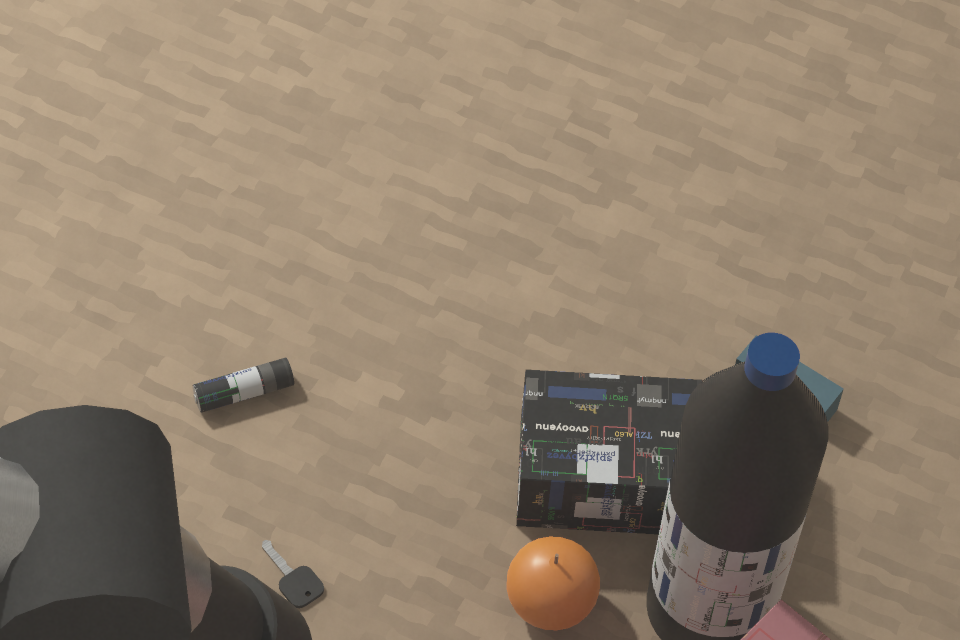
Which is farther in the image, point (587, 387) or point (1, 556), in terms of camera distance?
point (587, 387)

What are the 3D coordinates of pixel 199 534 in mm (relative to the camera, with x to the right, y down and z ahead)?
(-194, 148, 1618)

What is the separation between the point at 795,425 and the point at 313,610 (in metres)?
0.392

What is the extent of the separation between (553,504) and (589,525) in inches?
1.47

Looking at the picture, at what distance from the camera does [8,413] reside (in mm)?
1668

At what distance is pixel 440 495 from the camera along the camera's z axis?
164.2cm

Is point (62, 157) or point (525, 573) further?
point (62, 157)

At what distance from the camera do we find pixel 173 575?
1.061 m

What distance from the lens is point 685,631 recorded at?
155.1cm

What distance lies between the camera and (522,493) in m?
1.592

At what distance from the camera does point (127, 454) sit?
3.532ft

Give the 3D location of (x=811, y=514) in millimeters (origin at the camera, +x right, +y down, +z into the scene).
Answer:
(233, 137, 1644)

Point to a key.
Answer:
(295, 580)

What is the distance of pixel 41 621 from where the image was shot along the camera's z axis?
1038 mm

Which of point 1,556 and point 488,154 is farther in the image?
point 488,154

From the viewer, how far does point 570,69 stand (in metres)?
1.868

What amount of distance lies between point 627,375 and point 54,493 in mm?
645

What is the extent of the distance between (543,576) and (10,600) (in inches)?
22.39
